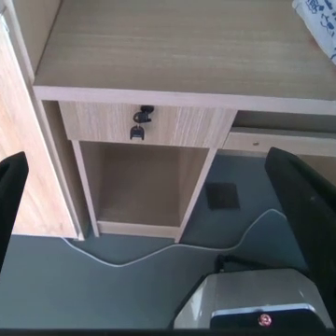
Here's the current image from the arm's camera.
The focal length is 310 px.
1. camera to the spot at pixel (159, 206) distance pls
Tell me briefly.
The camera is 104.1 centimeters from the spot at pixel (159, 206).
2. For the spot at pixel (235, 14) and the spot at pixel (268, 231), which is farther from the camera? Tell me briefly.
It's the spot at pixel (268, 231).
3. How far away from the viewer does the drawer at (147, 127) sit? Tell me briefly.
About 55.4 centimeters.
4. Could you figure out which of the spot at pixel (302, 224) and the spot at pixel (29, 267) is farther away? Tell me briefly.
It would be the spot at pixel (29, 267).
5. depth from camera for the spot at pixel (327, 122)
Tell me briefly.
It's 60.5 centimeters away.
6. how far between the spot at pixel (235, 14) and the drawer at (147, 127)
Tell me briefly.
About 27.3 centimeters.
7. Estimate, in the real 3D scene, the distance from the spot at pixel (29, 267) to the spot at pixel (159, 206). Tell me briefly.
Close to 48.9 centimeters.
